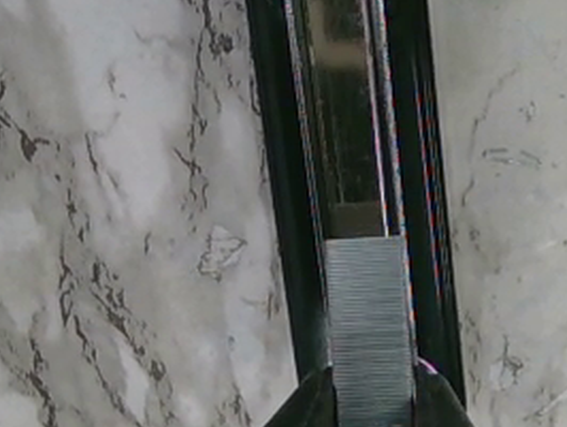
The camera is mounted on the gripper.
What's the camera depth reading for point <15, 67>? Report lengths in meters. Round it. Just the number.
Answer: 0.17
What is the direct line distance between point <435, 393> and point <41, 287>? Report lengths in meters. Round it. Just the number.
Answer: 0.10
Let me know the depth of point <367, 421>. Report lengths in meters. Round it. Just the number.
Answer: 0.14
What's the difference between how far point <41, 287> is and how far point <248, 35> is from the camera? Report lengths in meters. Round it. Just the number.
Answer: 0.03
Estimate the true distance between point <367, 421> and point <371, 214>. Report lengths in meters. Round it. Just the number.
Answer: 0.04
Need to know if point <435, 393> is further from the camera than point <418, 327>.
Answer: No.
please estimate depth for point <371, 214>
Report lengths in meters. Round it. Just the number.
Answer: 0.14
